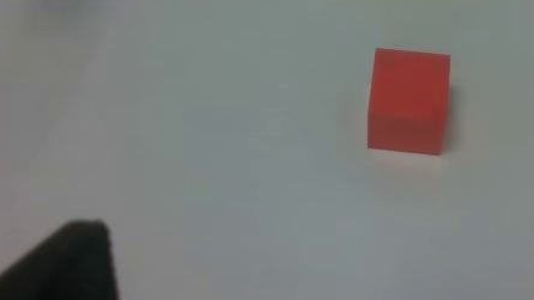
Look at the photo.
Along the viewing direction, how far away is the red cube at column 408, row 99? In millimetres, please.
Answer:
371
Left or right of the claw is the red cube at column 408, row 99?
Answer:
right
